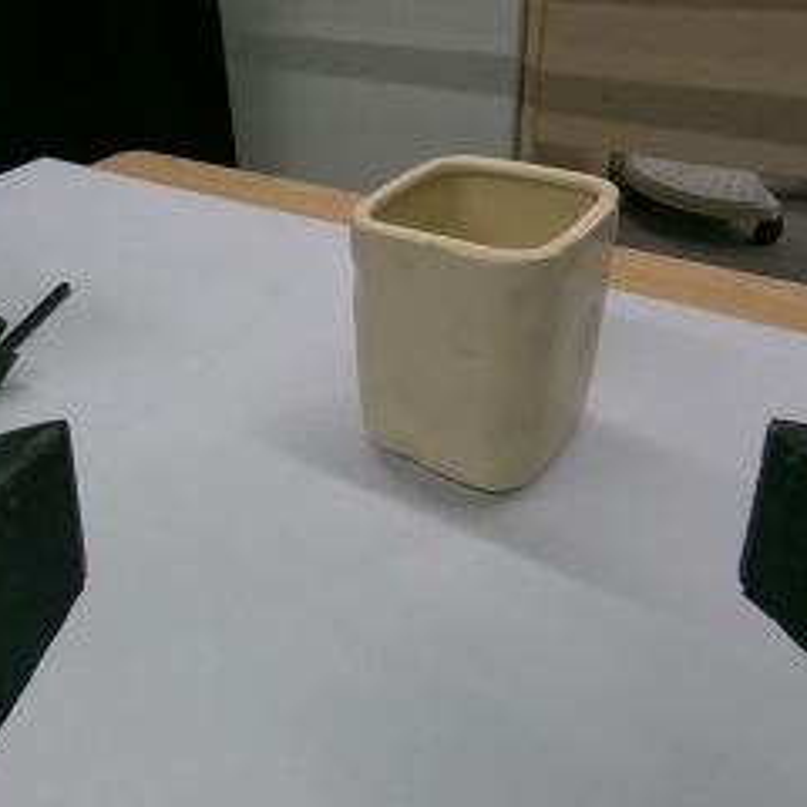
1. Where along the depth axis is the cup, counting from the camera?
Close to 9.6 inches.
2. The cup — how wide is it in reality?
Roughly 3.8 inches.
